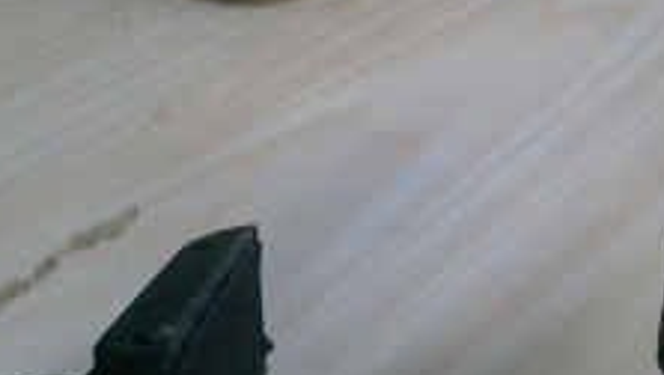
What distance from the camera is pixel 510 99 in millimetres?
173

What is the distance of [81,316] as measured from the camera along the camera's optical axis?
0.148m

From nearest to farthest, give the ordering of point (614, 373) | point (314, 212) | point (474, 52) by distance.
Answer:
1. point (614, 373)
2. point (314, 212)
3. point (474, 52)

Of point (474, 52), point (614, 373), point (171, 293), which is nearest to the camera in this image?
point (171, 293)

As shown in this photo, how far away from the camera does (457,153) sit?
0.541 feet

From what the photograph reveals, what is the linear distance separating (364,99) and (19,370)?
0.102 metres

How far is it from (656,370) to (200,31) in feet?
0.483

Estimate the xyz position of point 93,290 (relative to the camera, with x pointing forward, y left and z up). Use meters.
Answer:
(0.151, 0.053, -0.023)

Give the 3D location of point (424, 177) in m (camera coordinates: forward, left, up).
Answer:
(0.162, -0.023, 0.003)

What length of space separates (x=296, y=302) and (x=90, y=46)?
0.095 m

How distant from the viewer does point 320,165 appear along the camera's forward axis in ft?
0.541

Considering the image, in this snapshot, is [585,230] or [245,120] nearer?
[585,230]

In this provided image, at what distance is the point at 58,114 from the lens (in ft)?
0.577

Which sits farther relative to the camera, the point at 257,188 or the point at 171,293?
the point at 257,188

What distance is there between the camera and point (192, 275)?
8.3cm

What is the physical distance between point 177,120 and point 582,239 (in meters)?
0.107

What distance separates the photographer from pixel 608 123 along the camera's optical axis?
0.167m

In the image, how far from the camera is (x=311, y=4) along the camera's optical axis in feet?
0.632

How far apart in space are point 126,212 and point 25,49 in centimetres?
6.1

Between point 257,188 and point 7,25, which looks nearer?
point 257,188

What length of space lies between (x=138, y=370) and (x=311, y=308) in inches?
3.15

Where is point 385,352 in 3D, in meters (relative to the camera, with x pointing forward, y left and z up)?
(0.140, -0.012, -0.036)

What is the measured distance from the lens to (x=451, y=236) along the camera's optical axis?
0.153m
